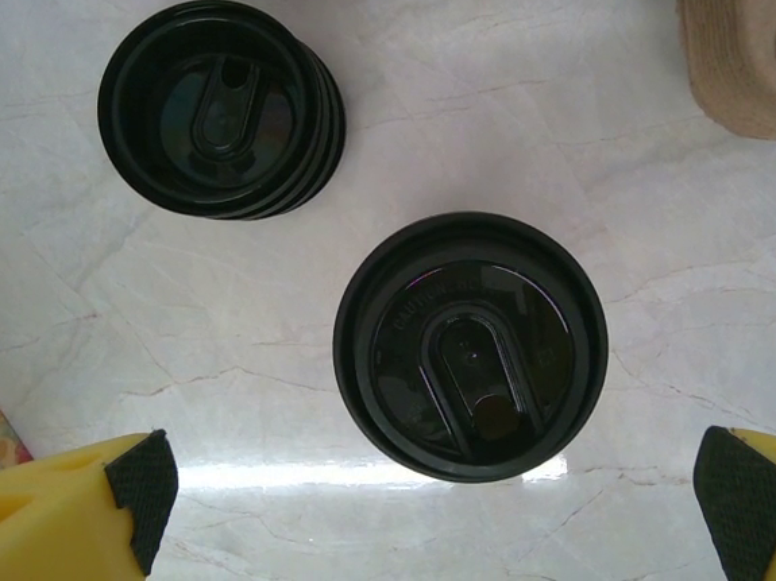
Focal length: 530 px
Looking at the brown cup carrier, you'd find the gripper off to the left in this shot.
Moving the brown cup carrier over to the black lid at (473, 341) requires a horizontal shift in the frame to the left.
The vertical direction in the picture that takes the brown cup carrier to the black lid is down.
